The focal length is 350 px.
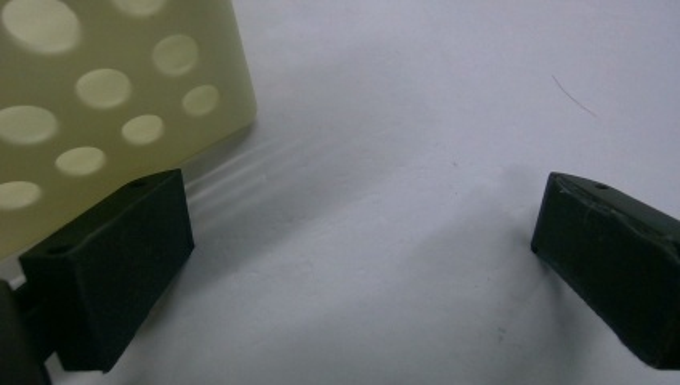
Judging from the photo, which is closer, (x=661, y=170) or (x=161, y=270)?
(x=161, y=270)

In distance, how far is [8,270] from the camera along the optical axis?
8.8cm

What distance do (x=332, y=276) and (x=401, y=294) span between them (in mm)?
18

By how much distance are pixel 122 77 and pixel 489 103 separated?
0.105 m

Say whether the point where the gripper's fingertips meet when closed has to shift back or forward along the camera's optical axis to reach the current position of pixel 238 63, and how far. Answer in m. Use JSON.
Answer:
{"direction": "back", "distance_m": 0.019}

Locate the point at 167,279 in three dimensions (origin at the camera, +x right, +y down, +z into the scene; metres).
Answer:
(-0.037, 0.019, 0.075)

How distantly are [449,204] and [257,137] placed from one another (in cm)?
6.2

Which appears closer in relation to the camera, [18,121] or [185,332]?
[18,121]

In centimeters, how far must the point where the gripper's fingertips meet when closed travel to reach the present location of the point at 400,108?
2.8

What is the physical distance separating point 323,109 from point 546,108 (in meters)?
0.074

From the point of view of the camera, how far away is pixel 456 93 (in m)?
0.117

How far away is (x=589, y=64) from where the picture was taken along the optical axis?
0.407ft

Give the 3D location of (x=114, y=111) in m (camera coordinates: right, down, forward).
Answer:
(-0.049, -0.018, 0.075)

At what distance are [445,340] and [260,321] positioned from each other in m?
0.046

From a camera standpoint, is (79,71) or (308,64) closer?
(79,71)

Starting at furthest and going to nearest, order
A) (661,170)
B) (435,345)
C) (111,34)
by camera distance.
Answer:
(661,170) → (435,345) → (111,34)

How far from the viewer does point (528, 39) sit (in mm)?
128

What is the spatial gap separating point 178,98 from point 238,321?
2.23 inches

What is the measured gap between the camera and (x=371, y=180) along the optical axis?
103mm

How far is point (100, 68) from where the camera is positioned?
0.067m

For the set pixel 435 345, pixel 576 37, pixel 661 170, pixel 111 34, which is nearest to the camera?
pixel 111 34

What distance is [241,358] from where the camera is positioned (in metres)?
0.084

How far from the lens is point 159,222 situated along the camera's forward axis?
0.073 m

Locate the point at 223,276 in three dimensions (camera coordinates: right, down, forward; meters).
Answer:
(-0.031, 0.022, 0.092)

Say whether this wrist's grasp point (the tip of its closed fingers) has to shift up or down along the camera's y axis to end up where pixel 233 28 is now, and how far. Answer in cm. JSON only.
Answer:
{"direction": "up", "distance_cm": 3.3}

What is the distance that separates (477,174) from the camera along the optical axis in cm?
10.5

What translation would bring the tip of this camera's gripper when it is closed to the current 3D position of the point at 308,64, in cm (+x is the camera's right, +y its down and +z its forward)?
(-1.6, -4.0, 1.3)
